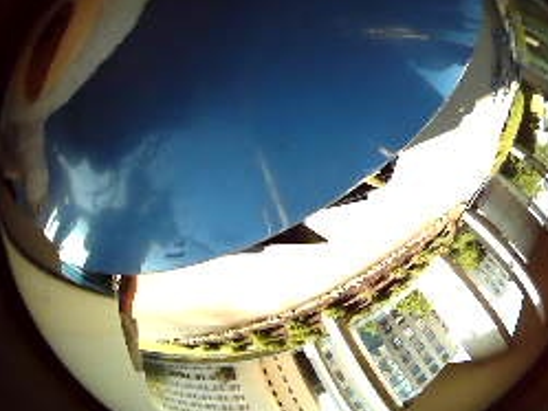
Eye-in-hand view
Query: Find the distance between the spot at <384, 258> and the camera.
Result: 3.701 m.
Query: I need to know: is the spot at <247, 163> over 0.14 m from the camera?
Result: No.
Query: The spot at <232, 67> or the spot at <441, 102>, which one's closer?
Result: The spot at <232, 67>.
Query: Quick check: how far is the spot at <247, 163> from the spot at <388, 253>?
Result: 4.706 m.
Query: In three-dimensional space, how far apart are the spot at <232, 67> and the spot at <384, 258>?
Result: 4.808 m.
Query: How much extra distance from the camera does the spot at <388, 253> have compared with the spot at <412, 58>?
Result: 3.555 m.
Query: How far does the camera sit from the spot at <194, 223>?
Result: 0.116 m.
